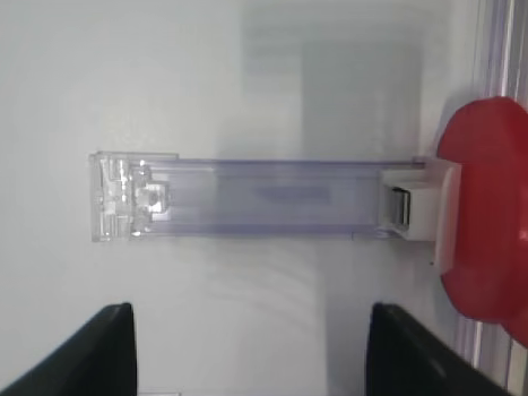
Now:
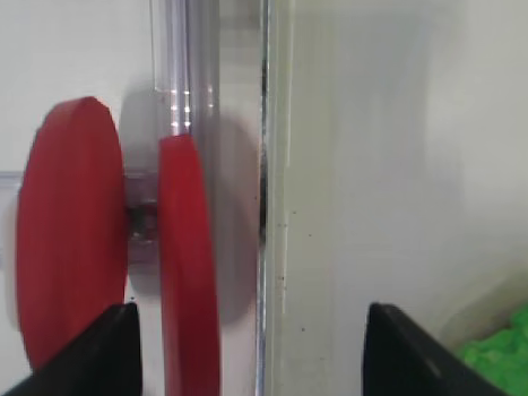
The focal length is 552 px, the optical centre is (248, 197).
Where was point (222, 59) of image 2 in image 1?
[527, 71]
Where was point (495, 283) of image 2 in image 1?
out of view
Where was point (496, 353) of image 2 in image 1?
out of view
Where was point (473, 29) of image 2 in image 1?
out of view
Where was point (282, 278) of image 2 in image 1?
out of view
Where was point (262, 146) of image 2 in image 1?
out of view
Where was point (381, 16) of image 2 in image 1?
out of view
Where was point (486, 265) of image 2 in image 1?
out of view
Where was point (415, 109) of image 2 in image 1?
out of view
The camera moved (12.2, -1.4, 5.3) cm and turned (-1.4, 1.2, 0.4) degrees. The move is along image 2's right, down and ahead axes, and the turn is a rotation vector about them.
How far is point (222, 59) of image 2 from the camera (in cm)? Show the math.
In image 1: (527, 71)
Lens distortion: small
Corrected for the turn = (527, 71) rotated by (1.4, -1.2, -0.4) degrees = (513, 56)
Disparity in x = 513 - 222 = 291 px
Pixels from centre = 513 - 248 = 265 px
Depth = (focal length * move right - pixels from centre * move ahead) / disparity = (552 * 12.2 - 265 * 5.3) / 291 = (6734.4 - 1404.5) / 291 = 5329.9 / 291 = 18.3 cm
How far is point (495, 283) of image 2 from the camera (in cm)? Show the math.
In image 1: out of view, so can't triangulate
Depth ≈ 20.6 cm
